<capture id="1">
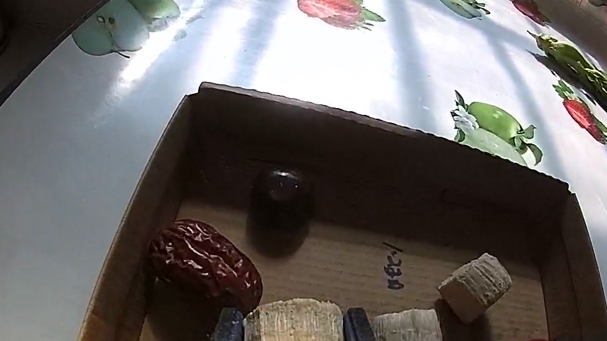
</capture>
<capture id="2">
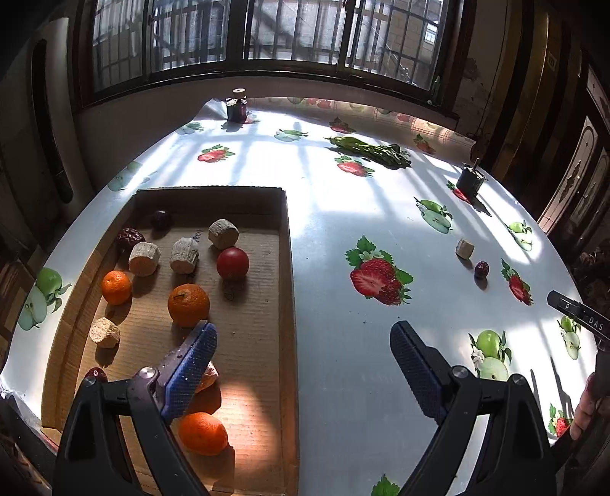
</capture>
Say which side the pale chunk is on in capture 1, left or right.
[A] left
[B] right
[B]
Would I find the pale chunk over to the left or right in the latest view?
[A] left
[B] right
[A]
